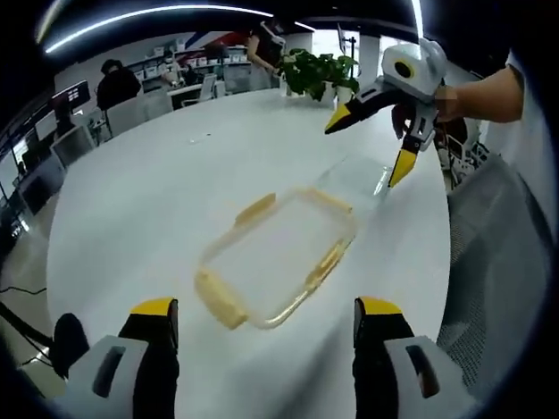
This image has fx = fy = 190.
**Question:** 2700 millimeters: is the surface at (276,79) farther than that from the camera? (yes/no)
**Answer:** No

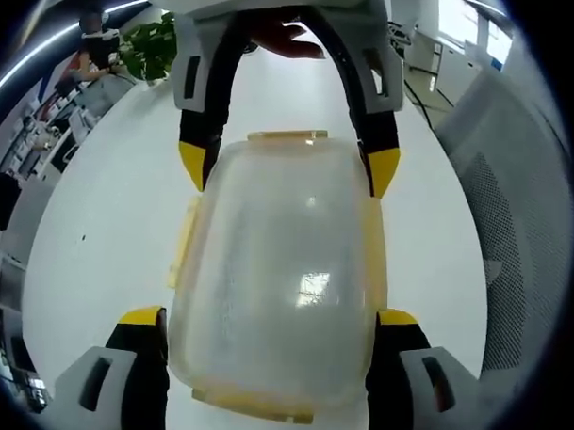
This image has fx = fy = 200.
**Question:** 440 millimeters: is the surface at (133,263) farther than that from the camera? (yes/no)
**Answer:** No

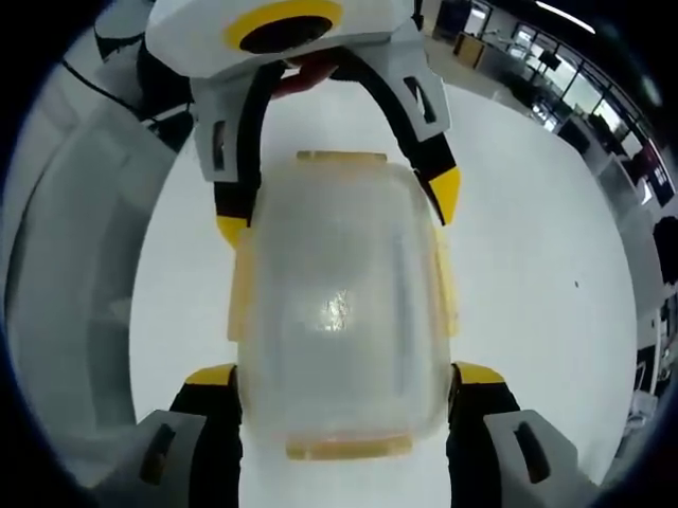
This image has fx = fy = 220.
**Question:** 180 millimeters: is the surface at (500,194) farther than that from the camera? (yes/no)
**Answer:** Yes

